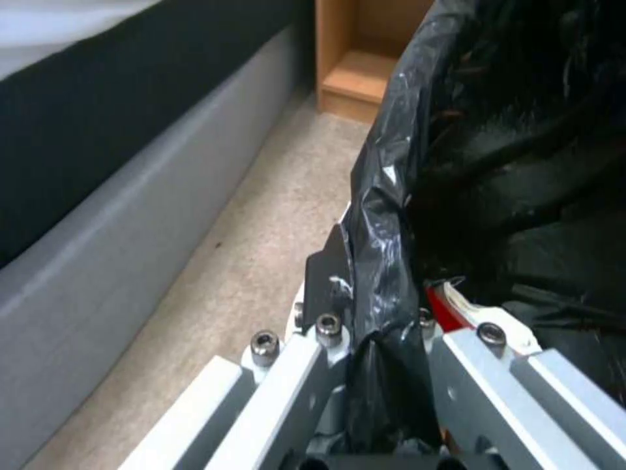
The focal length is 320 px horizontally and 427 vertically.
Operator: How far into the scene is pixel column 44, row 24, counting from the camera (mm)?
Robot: 302 mm
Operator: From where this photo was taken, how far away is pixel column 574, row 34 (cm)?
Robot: 14.3 cm
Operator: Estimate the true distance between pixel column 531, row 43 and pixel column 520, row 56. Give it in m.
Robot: 0.006 m
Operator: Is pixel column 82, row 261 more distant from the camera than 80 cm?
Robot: nope
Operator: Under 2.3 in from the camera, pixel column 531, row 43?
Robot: nope
